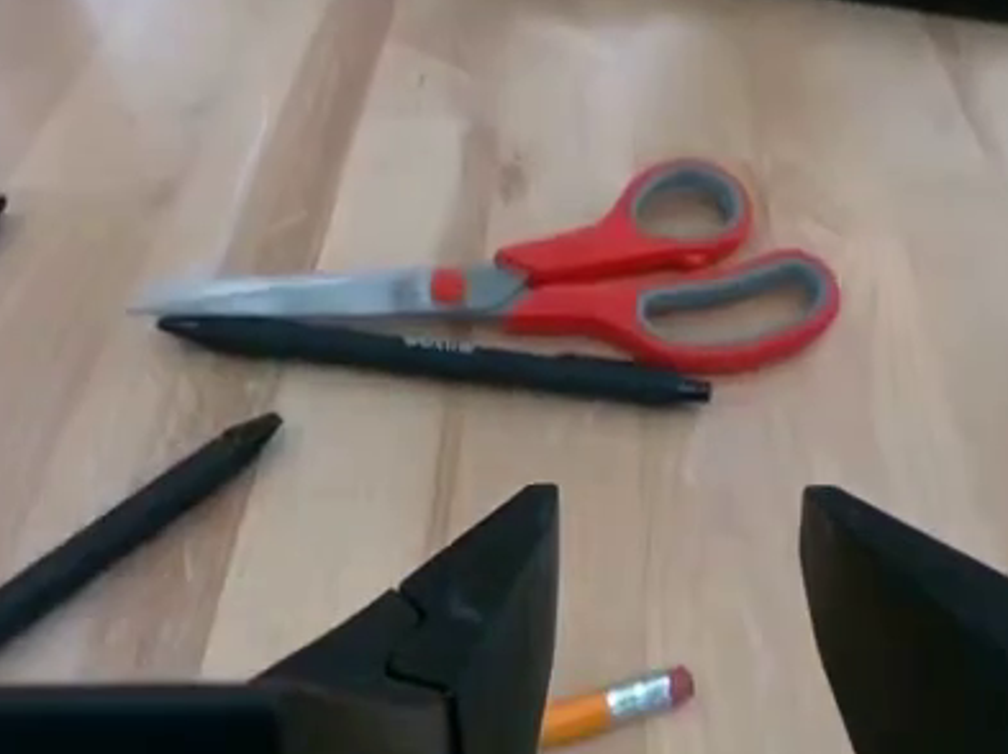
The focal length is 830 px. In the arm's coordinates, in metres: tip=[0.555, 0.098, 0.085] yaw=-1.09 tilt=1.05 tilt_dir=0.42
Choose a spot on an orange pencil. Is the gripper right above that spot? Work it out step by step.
Orange pencil: pixel (580, 716)
Where the gripper would land: (600, 716)
Gap right in the image ≈ -0.004 m
Gap up in the image ≈ 0.000 m
Image right, in the arm's axes = (cos(yaw), sin(yaw)) = (cos(-1.09), sin(-1.09)) = (0.462, -0.887)
Image up, in the arm's axes = (-sin(yaw), cos(yaw)) = (0.887, 0.462)
Move = gap right × image right + gap up × image up = -0.004 × (0.462, -0.887) + 0.000 × (0.887, 0.462) = (-0.002, 0.004) m
Target = tip + move = (0.555, 0.098) + (-0.002, 0.004) = (0.553, 0.102) m
Distance to move = √((-0.002)² + 0.004²) = 0.004 m
Lined up (within 0.02 m)? 0.004 < 0.02, so yes
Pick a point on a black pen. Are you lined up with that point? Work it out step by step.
Black pen: pixel (262, 337)
Where the gripper would land: (600, 716)
Gap right in the image ≈ -0.090 m
Gap up in the image ≈ 0.087 m
Image right, in the arm's axes = (cos(yaw), sin(yaw)) = (cos(-1.09), sin(-1.09)) = (0.462, -0.887)
Image up, in the arm's axes = (-sin(yaw), cos(yaw)) = (0.887, 0.462)
Move = gap right × image right + gap up × image up = -0.090 × (0.462, -0.887) + 0.087 × (0.887, 0.462) = (0.036, 0.120) m
Target = tip + move = (0.555, 0.098) + (0.036, 0.120) = (0.591, 0.218) m
Distance to move = √(0.036² + 0.120²) = 0.125 m
Lined up (within 0.02 m)? 0.125 ≥ 0.02, so no
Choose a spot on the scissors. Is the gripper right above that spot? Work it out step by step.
Scissors: pixel (557, 285)
Where the gripper would land: (600, 716)
Gap right in the image ≈ -0.014 m
Gap up in the image ≈ 0.116 m
Image right, in the arm's axes = (cos(yaw), sin(yaw)) = (cos(-1.09), sin(-1.09)) = (0.462, -0.887)
Image up, in the arm's axes = (-sin(yaw), cos(yaw)) = (0.887, 0.462)
Move = gap right × image right + gap up × image up = -0.014 × (0.462, -0.887) + 0.116 × (0.887, 0.462) = (0.096, 0.066) m
Target = tip + move = (0.555, 0.098) + (0.096, 0.066) = (0.651, 0.164) m
Distance to move = √(0.096² + 0.066²) = 0.116 m
Lined up (within 0.02 m)? 0.116 ≥ 0.02, so no
